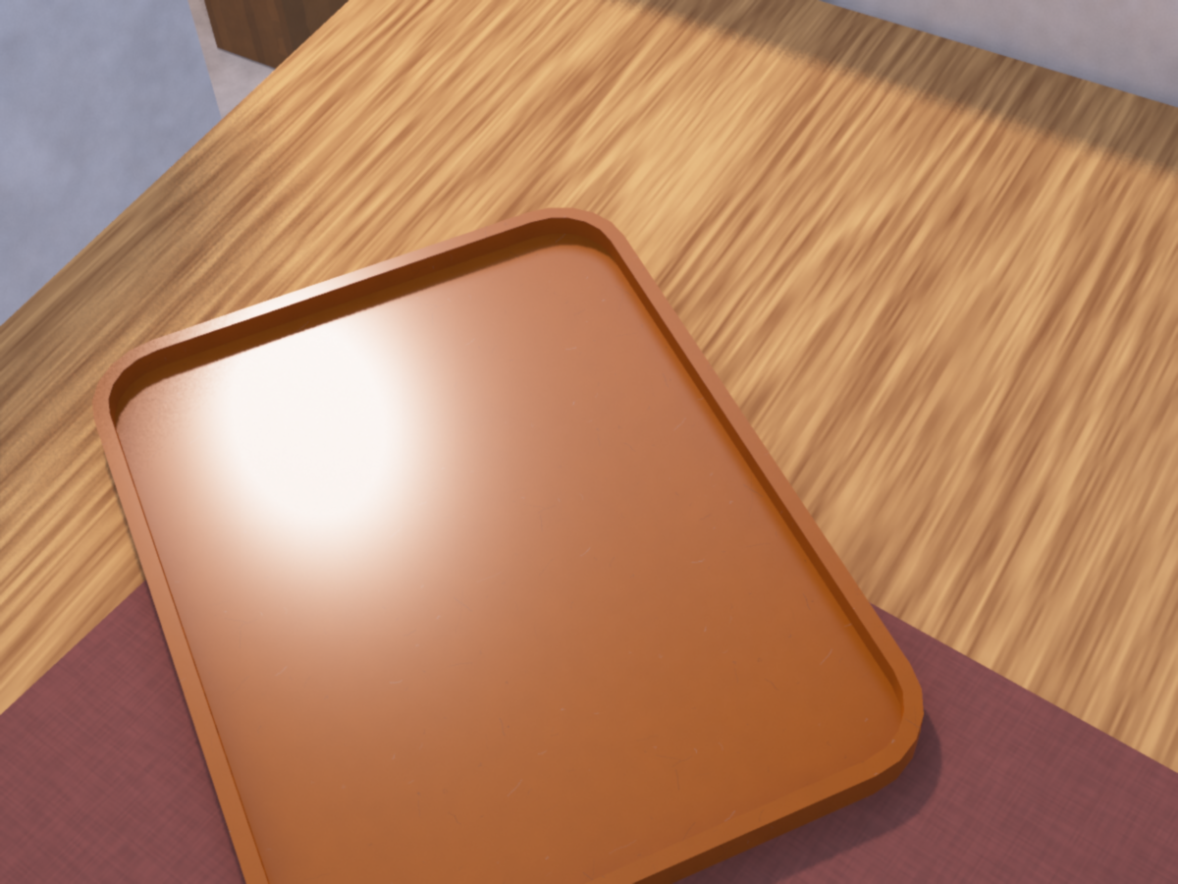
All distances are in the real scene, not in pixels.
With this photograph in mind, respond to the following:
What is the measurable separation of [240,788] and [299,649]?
5.1cm

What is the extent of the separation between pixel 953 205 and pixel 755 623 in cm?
21.5

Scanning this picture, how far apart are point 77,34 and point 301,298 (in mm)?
405

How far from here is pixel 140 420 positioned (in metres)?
0.605

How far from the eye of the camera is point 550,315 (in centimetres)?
62.7

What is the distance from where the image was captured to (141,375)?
619mm

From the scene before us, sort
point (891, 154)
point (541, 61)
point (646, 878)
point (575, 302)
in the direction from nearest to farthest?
1. point (646, 878)
2. point (575, 302)
3. point (891, 154)
4. point (541, 61)

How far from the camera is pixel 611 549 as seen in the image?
558mm

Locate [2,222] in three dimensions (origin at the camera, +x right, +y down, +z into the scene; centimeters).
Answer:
(-33.3, -12.5, 94.8)

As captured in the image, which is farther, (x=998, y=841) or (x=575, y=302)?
(x=575, y=302)

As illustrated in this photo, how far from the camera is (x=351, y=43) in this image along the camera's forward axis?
746 millimetres

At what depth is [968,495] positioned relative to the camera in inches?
22.40

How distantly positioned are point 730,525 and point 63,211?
582 millimetres

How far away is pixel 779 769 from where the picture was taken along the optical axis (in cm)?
50.3

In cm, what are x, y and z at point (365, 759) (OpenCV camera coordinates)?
(-6.9, 9.8, 51.3)

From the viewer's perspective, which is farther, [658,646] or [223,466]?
[223,466]

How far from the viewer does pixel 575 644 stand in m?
0.535
